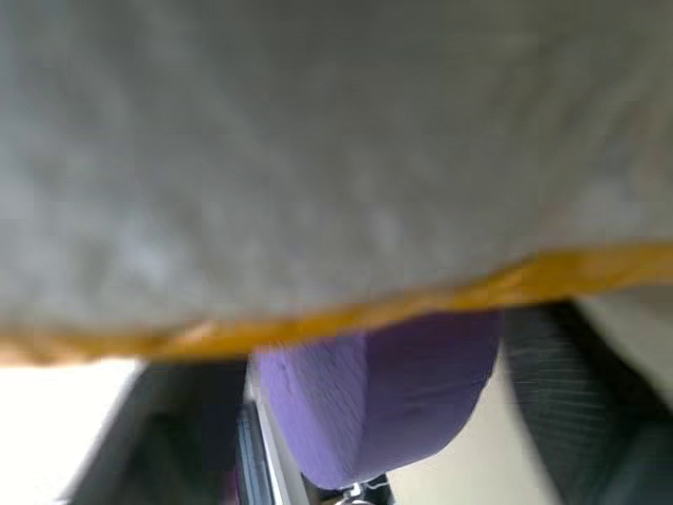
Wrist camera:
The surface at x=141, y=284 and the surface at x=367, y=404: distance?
5.1 cm
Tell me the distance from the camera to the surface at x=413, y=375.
8.4 cm
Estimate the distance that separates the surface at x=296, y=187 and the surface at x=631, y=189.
5.2 cm
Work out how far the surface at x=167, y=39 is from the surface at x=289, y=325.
4.0 cm
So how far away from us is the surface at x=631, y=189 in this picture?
6.4 cm
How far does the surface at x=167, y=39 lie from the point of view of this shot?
4.4 cm
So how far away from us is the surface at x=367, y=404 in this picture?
8.6 cm
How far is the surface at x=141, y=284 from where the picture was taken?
5.7 cm
